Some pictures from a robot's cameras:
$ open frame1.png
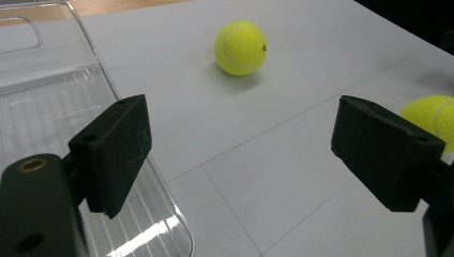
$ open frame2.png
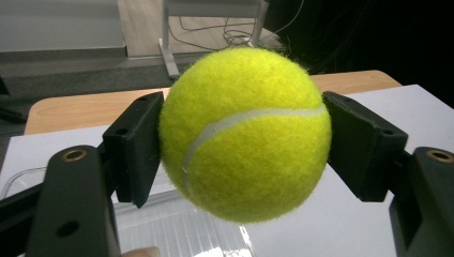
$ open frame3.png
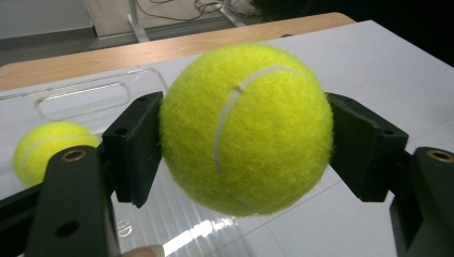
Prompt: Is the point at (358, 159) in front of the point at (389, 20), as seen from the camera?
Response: yep

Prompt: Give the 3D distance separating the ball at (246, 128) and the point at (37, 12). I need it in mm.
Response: 1857 mm

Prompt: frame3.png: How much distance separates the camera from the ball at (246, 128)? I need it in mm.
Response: 76 mm

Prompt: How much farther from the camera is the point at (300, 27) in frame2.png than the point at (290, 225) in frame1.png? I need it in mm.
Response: 1651 mm

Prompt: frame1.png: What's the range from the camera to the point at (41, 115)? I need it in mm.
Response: 224 mm

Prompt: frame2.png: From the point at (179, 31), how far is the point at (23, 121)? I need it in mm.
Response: 1437 mm

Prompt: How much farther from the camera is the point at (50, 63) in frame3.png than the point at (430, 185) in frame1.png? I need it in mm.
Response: 326 mm

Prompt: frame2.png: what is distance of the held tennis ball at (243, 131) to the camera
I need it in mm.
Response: 76 mm

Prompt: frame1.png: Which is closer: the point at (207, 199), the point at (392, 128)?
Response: the point at (392, 128)

